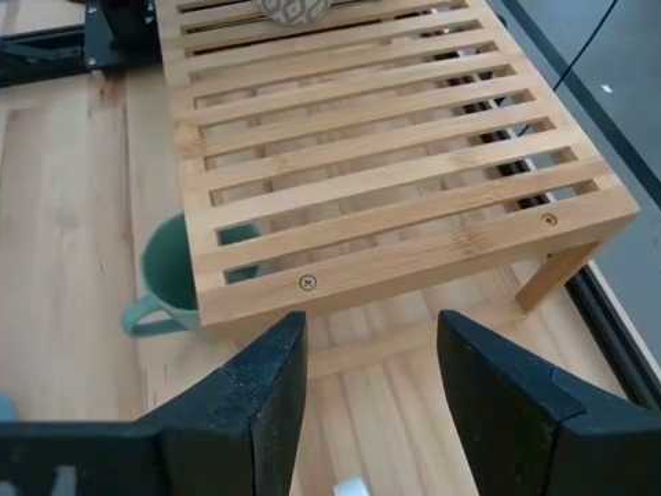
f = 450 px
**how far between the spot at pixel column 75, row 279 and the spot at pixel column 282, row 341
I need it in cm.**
40.7 centimetres

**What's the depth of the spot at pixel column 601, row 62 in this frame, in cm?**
176.5 centimetres

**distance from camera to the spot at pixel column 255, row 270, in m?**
0.248 metres

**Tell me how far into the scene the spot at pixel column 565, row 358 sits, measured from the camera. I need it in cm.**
37.8 centimetres

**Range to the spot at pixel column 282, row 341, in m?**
0.088 metres

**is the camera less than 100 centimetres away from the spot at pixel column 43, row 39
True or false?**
true

